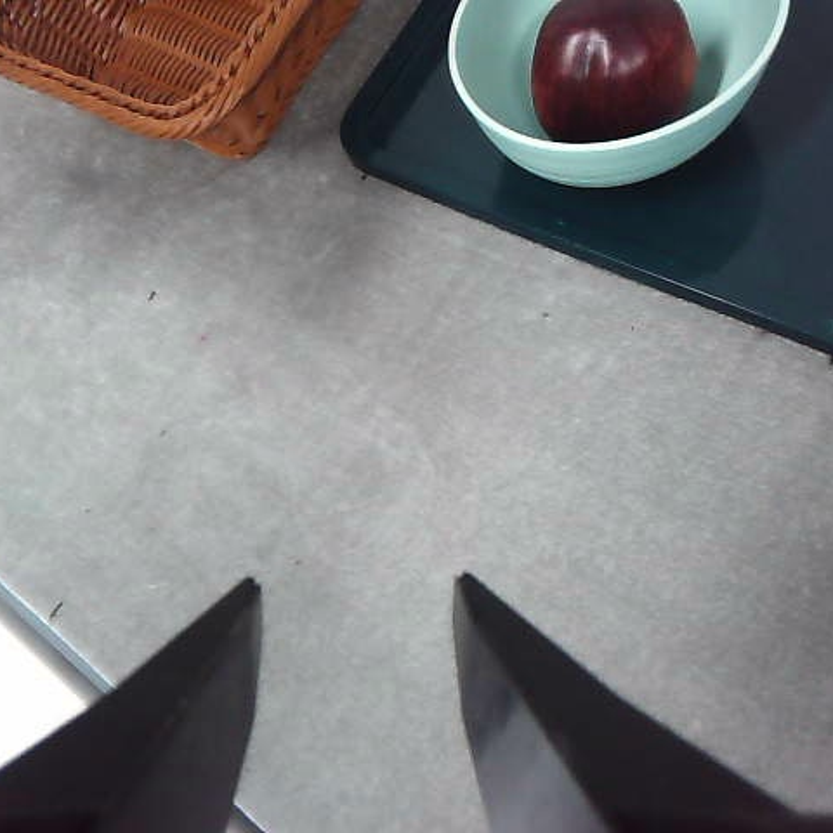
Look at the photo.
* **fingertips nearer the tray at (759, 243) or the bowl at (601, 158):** The bowl.
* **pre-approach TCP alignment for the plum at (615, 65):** Right by 9.5 cm, up by 8.7 cm.
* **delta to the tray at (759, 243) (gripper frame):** Right by 15.4 cm, up by 2.4 cm, forward by 19.8 cm.
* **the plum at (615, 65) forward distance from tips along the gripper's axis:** 21.1 cm.
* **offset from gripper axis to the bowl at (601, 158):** Right by 8.7 cm, up by 5.6 cm.
